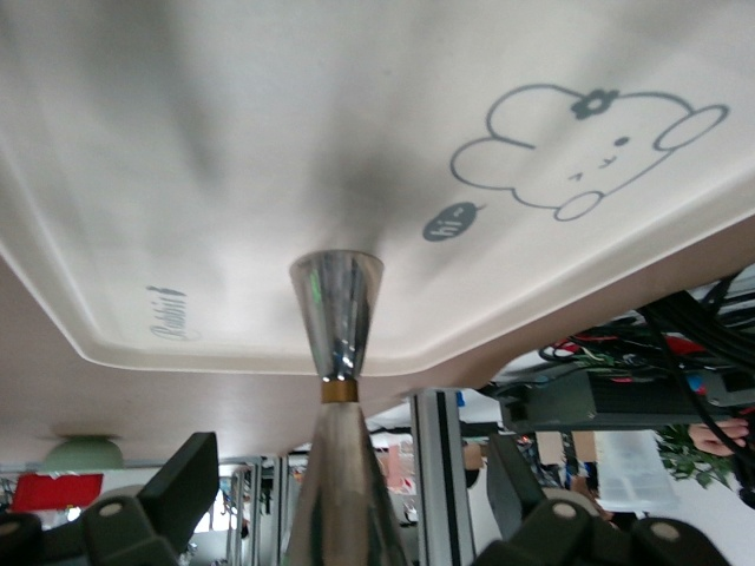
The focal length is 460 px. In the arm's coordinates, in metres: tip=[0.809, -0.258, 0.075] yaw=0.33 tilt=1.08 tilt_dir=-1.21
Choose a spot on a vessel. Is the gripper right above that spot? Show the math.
Vessel: at (335, 295)
Going straight down, the gripper lands at: (349, 386)
Offset right in the picture ~ -0.003 m
Offset up in the picture ~ 0.009 m
Picture right, in the arm's axes = (cos(yaw), sin(yaw)) = (cos(0.33), sin(0.33)) = (0.946, 0.324)
Picture up, in the arm's axes = (-sin(yaw), cos(yaw)) = (-0.324, 0.946)
Move = offset right * picture right + offset up * picture up = -0.003 * (0.946, 0.324) + 0.009 * (-0.324, 0.946) = (-0.006, 0.008) m
New position = tip + move = (0.809, -0.258) + (-0.006, 0.008) = (0.803, -0.250) m
Distance to move = sqrt((-0.006)**2 + 0.008**2) = 0.010 m
Lined up (within 0.02 m)? 0.010 < 0.02, so yes
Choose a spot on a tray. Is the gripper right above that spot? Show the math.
Tray: at (235, 140)
Going straight down, the gripper lands at: (349, 386)
Offset right in the picture ~ -0.022 m
Offset up in the picture ~ 0.081 m
Picture right, in the arm's axes = (cos(yaw), sin(yaw)) = (cos(0.33), sin(0.33)) = (0.946, 0.324)
Picture up, in the arm's axes = (-sin(yaw), cos(yaw)) = (-0.324, 0.946)
Move = offset right * picture right + offset up * picture up = -0.022 * (0.946, 0.324) + 0.081 * (-0.324, 0.946) = (-0.047, 0.069) m
New position = tip + move = (0.809, -0.258) + (-0.047, 0.069) = (0.762, -0.189) m
Distance to move = sqrt((-0.047)**2 + 0.069**2) = 0.083 m
Lined up (within 0.02 m)? 0.083 >= 0.02, so no
